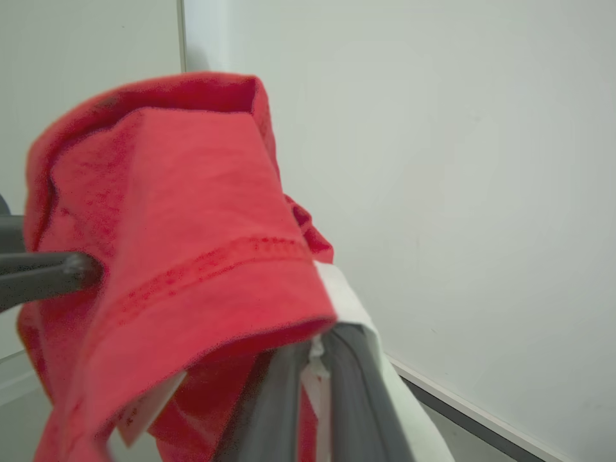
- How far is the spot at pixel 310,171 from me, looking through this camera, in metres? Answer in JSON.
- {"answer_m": 0.782}
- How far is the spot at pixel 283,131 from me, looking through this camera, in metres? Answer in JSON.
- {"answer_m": 0.818}
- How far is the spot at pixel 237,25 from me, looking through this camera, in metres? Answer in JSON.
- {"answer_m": 0.844}
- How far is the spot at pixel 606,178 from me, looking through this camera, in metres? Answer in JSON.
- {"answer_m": 0.397}
